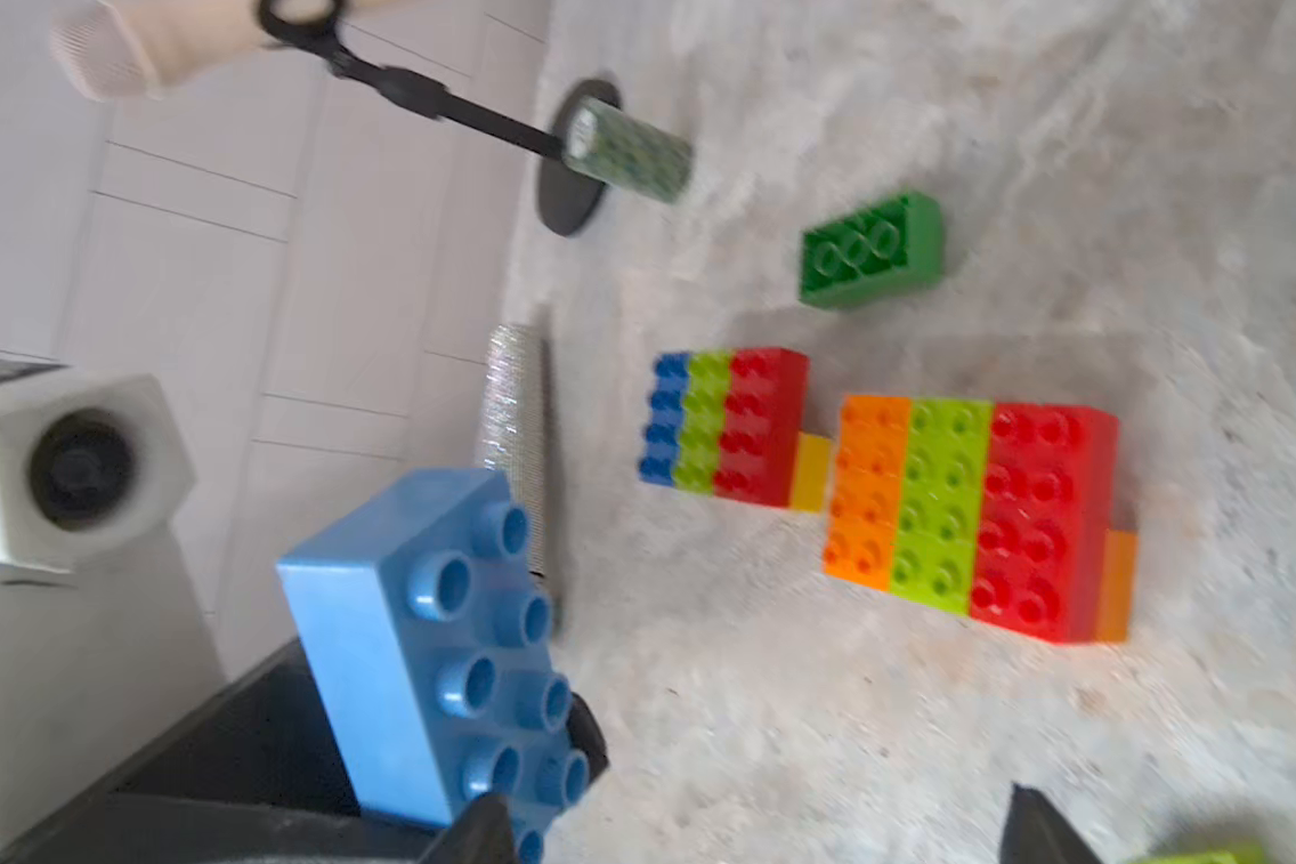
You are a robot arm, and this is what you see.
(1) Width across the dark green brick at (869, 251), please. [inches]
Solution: 1.5 inches
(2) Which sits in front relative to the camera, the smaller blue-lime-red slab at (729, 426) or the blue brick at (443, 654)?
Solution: the blue brick
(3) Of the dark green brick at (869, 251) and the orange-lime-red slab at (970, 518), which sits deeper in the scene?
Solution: the dark green brick
